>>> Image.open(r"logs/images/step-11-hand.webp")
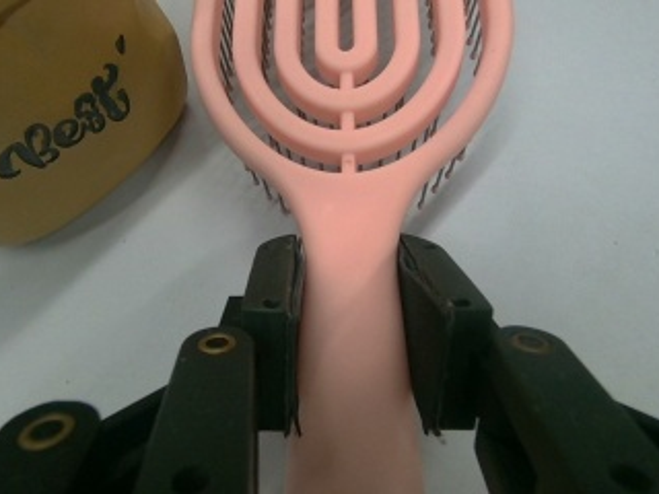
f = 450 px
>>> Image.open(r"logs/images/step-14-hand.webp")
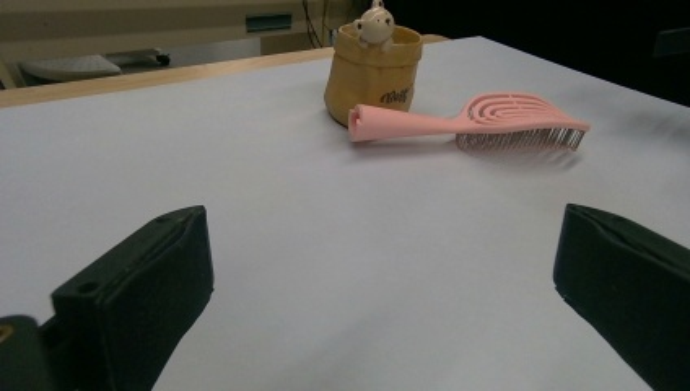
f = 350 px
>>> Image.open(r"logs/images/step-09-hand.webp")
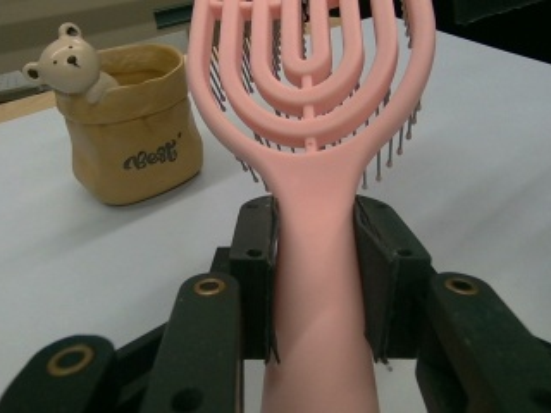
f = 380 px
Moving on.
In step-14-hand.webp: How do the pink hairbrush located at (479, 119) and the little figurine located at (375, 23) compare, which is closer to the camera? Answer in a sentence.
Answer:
Depth-wise, of the pink hairbrush located at (479, 119) and the little figurine located at (375, 23), the nearer is the little figurine.
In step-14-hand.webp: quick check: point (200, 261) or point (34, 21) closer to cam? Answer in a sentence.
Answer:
Out of point (200, 261) and point (34, 21), closest to the camera is point (200, 261).
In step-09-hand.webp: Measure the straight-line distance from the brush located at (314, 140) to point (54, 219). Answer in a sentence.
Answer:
Between the brush located at (314, 140) and point (54, 219), the distance is 21.0 cm.
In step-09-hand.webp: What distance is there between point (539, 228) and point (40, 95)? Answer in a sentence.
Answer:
The Euclidean distance from point (539, 228) to point (40, 95) measures 48.7 cm.
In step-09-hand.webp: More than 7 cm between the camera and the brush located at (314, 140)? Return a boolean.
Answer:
true
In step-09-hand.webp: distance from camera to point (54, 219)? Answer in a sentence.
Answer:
The camera is separated from point (54, 219) by 23.7 cm.
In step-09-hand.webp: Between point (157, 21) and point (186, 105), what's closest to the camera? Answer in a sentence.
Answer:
Between point (157, 21) and point (186, 105), the one closer to the camera is point (186, 105).
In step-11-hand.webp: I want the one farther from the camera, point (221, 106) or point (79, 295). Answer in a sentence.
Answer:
Seen from the camera, of point (221, 106) and point (79, 295) the further one is point (79, 295).
